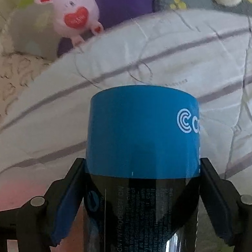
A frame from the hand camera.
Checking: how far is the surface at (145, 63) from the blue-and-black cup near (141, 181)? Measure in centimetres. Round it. 15cm.
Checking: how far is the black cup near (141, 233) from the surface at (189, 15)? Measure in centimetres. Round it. 24cm.
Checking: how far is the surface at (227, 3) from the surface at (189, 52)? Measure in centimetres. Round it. 49cm.
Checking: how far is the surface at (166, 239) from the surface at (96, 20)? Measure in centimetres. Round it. 45cm.
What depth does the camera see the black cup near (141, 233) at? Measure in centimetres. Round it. 8cm.
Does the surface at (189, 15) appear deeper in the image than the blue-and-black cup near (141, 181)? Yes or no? Yes.
